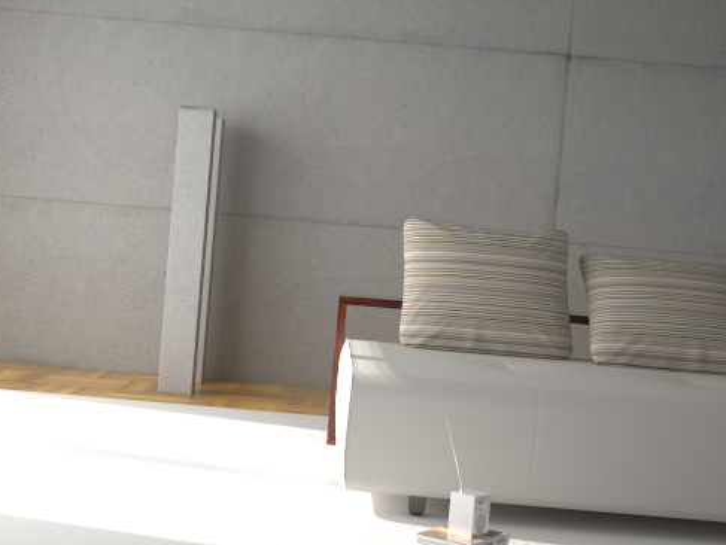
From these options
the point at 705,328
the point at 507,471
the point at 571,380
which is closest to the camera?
the point at 507,471

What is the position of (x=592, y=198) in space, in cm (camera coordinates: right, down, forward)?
(150, -48, 870)

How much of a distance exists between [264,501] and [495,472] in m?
0.85

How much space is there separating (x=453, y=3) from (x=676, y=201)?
195cm

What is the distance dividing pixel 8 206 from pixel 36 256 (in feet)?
1.25

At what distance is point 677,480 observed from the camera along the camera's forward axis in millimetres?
4727

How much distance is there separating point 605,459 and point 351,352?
4.03ft

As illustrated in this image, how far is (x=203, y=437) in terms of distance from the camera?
6191 millimetres

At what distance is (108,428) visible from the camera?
20.4ft

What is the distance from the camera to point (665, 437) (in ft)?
15.5

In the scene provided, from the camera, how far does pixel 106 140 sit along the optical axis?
8.61 meters

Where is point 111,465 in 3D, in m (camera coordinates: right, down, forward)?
(-1.01, 0.78, 5.26)

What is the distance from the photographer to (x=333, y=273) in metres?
8.67

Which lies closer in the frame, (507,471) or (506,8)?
(507,471)

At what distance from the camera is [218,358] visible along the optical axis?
28.4 ft

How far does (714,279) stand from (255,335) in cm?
344

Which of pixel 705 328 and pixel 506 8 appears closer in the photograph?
pixel 705 328

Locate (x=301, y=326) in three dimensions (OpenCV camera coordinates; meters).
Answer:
(-0.40, 0.36, 8.68)

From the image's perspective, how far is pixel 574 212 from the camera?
870 centimetres

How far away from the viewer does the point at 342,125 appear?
8.65 metres

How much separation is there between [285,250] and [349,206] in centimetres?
51

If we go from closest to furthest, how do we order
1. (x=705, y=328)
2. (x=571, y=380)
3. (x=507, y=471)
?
(x=507, y=471)
(x=571, y=380)
(x=705, y=328)

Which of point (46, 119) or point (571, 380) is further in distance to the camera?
point (46, 119)
